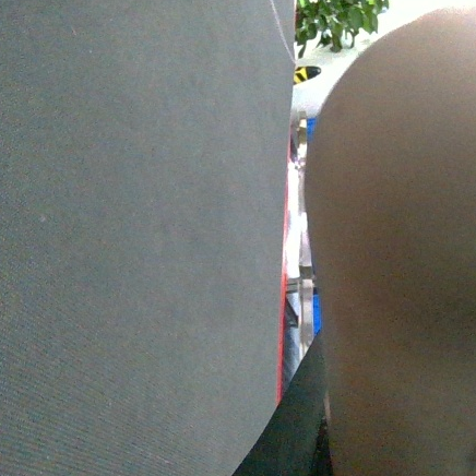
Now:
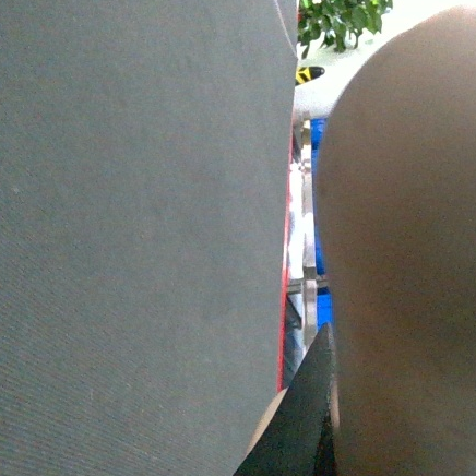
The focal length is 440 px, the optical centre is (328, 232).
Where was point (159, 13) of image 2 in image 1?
[165, 34]
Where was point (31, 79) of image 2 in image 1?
[52, 112]
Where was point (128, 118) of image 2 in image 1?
[137, 140]
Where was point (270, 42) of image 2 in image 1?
[268, 49]
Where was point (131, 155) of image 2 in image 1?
[141, 176]
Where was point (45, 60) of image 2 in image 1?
[64, 93]
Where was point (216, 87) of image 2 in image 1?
[218, 101]
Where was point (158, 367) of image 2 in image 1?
[168, 376]
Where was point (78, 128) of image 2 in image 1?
[93, 154]
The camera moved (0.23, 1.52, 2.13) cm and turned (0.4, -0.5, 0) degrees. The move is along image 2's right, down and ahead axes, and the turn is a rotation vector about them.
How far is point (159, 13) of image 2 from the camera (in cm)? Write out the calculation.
Match in image 1: (165, 34)
Lens distortion: small
Corrected for the turn = (165, 34) rotated by (-0.4, 0.5, 0) degrees = (170, 38)
Disparity in y = 38 - 13 = 25 px
Pixels from centre = 38 - 232 = -194 px
Depth = (focal length × move down - pixels from centre × move ahead) / disparity = (440 × 1.52 - (-194) × 2.13) / 25 = (668.8 - (-413.22)) / 25 = 1082.02 / 25 = 43.3 cm
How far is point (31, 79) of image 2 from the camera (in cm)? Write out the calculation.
Match in image 1: (52, 112)
Lens distortion: small
Corrected for the turn = (52, 112) rotated by (-0.4, 0.5, 0) degrees = (58, 116)
Disparity in y = 116 - 79 = 37 px
Pixels from centre = 116 - 232 = -116 px
Depth = (focal length × move down - pixels from centre × move ahead) / disparity = (440 × 1.52 - (-116) × 2.13) / 37 = (668.8 - (-247.08)) / 37 = 915.88 / 37 = 24.8 cm
